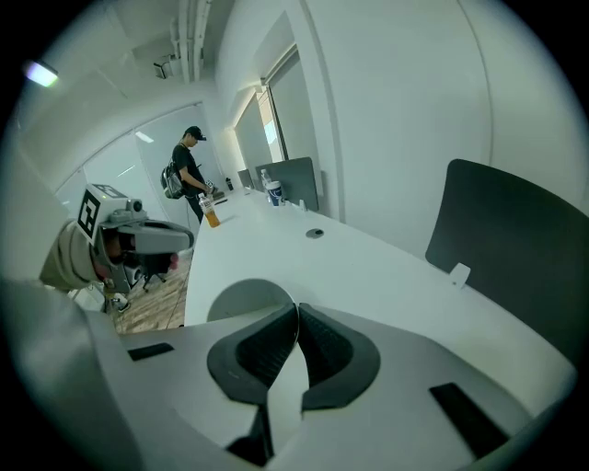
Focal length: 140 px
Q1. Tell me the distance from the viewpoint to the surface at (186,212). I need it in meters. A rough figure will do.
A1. 1.91 m.

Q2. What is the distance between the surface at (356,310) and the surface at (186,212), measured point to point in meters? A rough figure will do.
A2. 2.64 m.

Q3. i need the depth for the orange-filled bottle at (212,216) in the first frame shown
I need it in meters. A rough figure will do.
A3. 0.73 m.

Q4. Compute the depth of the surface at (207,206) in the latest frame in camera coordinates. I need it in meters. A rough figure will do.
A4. 0.70 m.

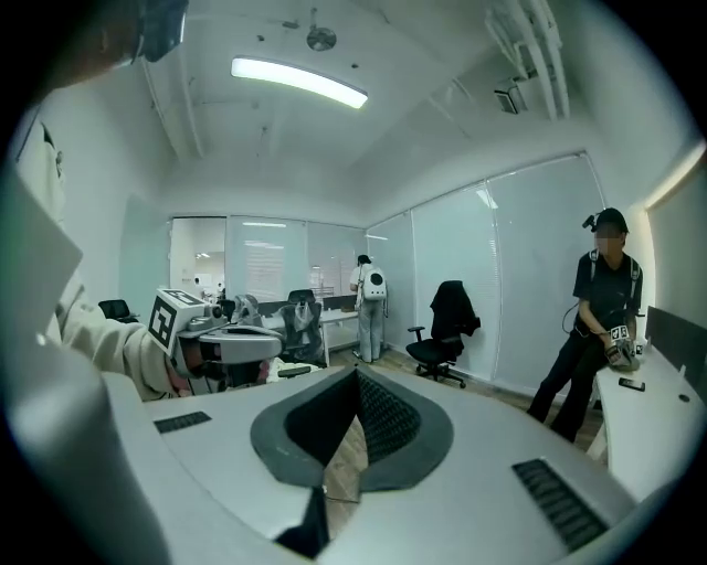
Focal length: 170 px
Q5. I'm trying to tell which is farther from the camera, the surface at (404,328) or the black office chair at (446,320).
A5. The surface at (404,328).

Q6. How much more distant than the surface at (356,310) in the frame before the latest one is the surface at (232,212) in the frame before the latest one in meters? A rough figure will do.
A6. 0.68 m.

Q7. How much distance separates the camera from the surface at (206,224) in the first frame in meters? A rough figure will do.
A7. 0.86 m.

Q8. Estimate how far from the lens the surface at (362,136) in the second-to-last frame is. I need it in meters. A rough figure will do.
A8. 0.36 m.

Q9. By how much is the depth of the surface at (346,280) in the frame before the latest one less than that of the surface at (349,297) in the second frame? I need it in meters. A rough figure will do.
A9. 2.69 m.

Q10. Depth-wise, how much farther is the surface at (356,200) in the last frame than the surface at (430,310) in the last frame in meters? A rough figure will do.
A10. 0.96 m.

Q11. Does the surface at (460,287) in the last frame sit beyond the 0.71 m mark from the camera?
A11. Yes.

